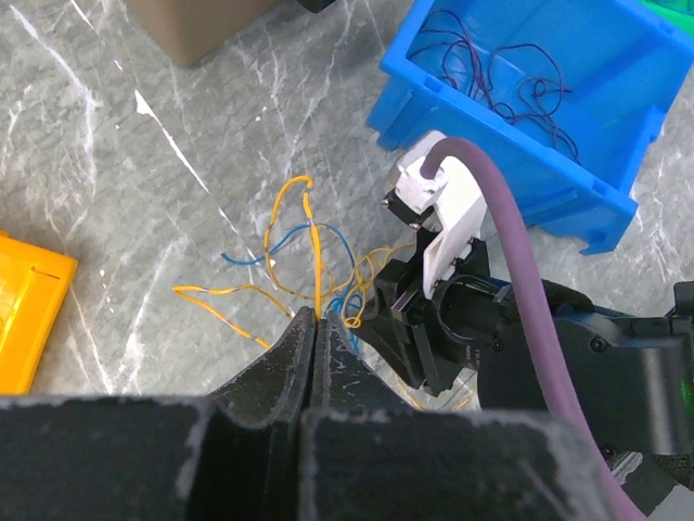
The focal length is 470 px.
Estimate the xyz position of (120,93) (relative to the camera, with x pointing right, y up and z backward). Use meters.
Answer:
(-0.181, 0.133, -0.370)

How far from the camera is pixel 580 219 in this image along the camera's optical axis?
0.37 meters

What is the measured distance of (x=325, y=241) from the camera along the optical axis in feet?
1.28

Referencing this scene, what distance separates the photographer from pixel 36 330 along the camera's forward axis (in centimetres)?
30.8

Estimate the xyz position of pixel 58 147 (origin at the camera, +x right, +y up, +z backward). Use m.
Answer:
(-0.223, 0.087, -0.355)

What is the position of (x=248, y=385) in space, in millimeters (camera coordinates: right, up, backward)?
(-18, -23, -85)

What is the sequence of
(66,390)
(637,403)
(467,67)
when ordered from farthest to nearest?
(467,67) → (66,390) → (637,403)

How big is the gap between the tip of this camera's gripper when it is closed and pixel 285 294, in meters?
0.23

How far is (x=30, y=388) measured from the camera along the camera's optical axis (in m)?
0.33

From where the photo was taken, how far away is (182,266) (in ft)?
1.20

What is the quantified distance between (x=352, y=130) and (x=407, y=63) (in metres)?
0.11

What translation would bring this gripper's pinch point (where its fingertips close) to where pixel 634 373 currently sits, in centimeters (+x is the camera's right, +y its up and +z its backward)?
(10.2, -1.8, -0.3)

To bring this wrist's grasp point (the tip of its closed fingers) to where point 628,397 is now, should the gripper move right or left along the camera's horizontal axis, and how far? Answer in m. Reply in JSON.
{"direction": "right", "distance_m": 0.101}

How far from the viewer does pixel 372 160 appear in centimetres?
40.8

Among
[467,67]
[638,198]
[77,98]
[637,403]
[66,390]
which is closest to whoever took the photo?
[637,403]

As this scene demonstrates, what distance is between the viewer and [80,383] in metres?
0.34

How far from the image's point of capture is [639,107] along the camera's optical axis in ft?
1.38

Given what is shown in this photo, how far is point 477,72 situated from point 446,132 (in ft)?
0.41

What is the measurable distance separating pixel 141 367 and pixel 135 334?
0.03m

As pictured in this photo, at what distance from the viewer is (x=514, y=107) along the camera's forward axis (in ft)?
1.44

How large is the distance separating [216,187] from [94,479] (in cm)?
36.5

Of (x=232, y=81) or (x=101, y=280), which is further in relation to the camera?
(x=232, y=81)

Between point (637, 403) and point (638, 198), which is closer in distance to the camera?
point (637, 403)

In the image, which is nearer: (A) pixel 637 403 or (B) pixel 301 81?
(A) pixel 637 403

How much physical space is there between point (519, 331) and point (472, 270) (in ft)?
0.34

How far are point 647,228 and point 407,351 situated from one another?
31.8 centimetres

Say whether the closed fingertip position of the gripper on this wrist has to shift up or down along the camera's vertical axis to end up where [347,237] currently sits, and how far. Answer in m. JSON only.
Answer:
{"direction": "up", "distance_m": 0.038}
